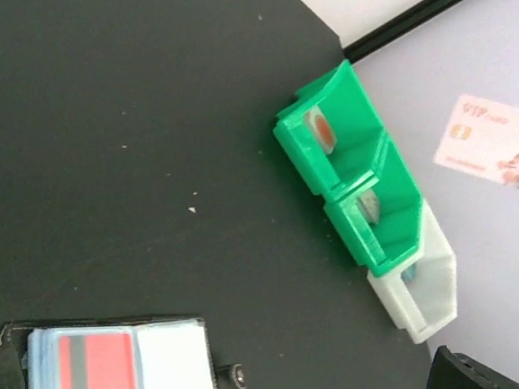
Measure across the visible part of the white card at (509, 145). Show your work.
Physical span ~ 5.3 cm
Opposite edges: (501, 183), (518, 109)
Span in pixels = sqrt((518 - 501)**2 + (183 - 109)**2) = 76 px
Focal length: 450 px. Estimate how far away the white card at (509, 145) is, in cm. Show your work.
Depth = focal length * physical span / span in pixels = 450 * 5.3 / 76 = 31.4 cm
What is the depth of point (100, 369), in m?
0.26
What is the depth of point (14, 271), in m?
0.25
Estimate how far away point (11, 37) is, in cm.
30.4
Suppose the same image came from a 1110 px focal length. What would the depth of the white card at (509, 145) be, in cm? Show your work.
Depth = focal length * physical span / span in pixels = 1110 * 5.3 / 76 = 77.4 cm
